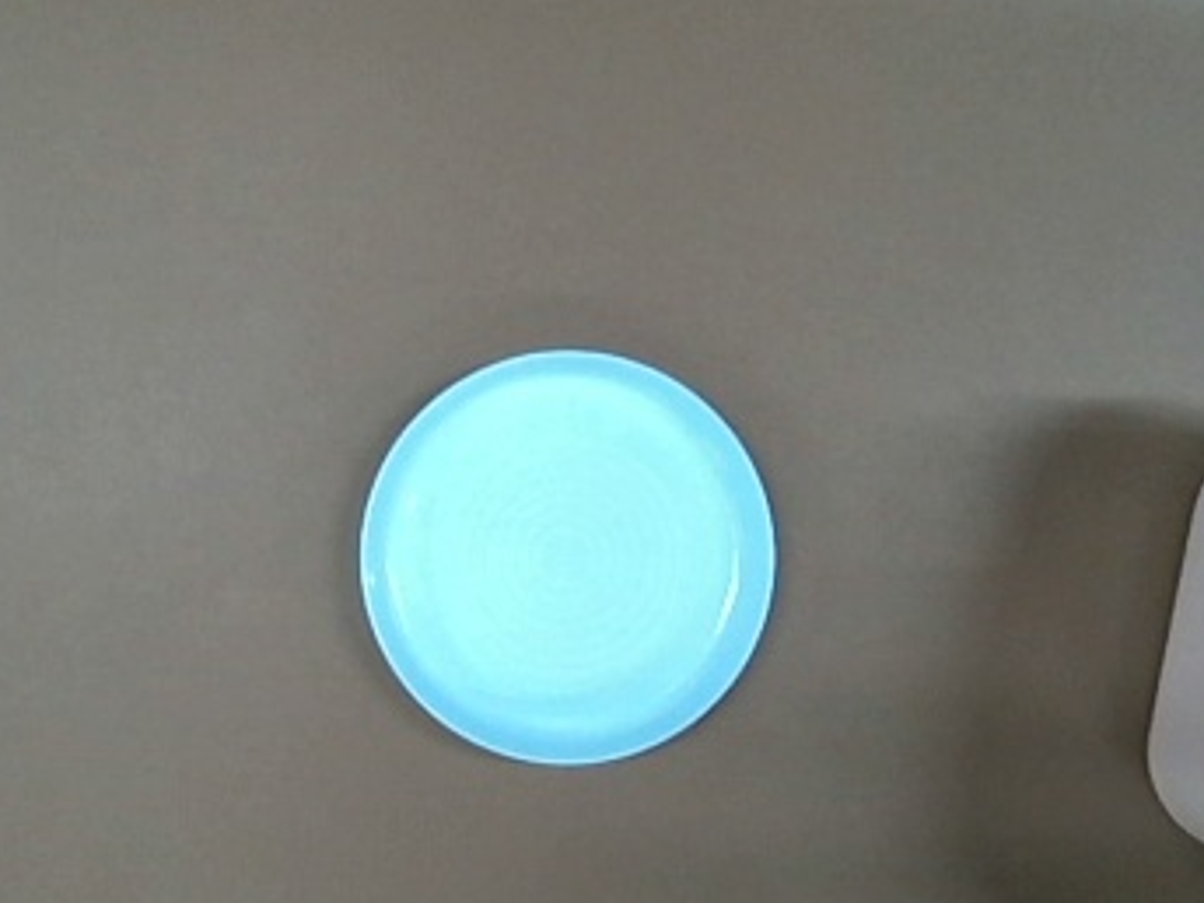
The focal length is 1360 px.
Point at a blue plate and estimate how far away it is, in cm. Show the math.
Pixel: (568, 537)
Endpoints: (421, 705), (713, 413)
Size in the image = √((713 - 421)² + (705 - 413)²) = 413 px
Actual size ≈ 18.7 cm
Depth = focal length × actual size / size in the image = 1360 × 18.7 / 413 = 61.6 cm
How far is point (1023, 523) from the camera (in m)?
0.632
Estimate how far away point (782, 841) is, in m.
0.628
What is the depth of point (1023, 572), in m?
0.632
